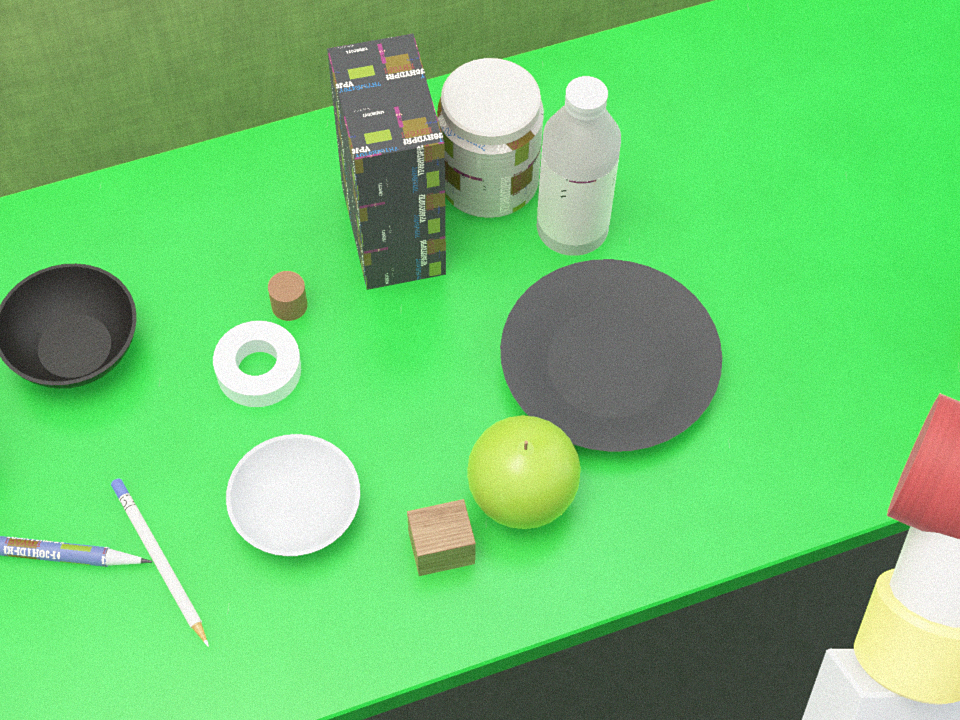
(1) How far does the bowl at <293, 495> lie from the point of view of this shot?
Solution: 118.2 cm.
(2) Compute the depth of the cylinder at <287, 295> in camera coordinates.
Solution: 123.8 cm.
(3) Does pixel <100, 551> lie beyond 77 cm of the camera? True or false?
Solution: True.
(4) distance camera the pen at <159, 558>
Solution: 115.1 cm.
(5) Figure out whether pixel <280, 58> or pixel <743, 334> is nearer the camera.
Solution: Pixel <743, 334>.
